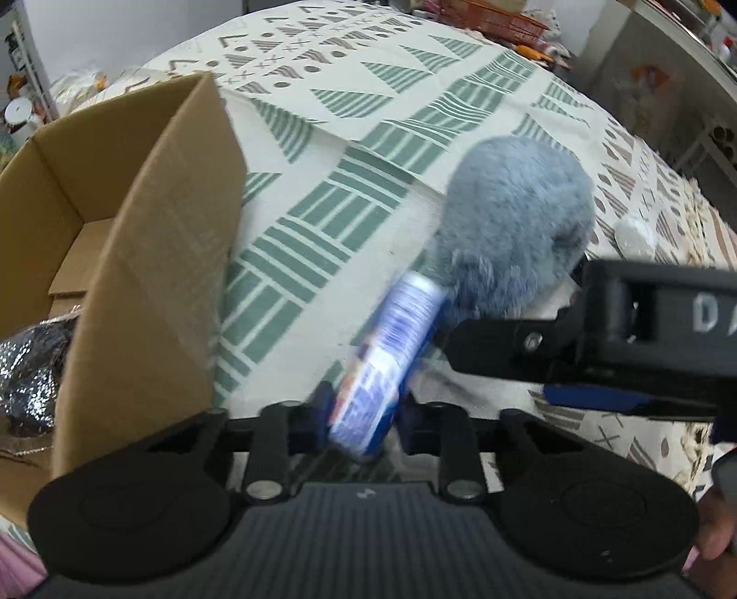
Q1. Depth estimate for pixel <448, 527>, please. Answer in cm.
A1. 4.9 cm

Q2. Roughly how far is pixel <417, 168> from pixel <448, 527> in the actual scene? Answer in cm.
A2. 21.3 cm

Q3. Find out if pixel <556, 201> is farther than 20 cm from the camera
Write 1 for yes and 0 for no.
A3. 0

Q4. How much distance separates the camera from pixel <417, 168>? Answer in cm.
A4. 21.6 cm

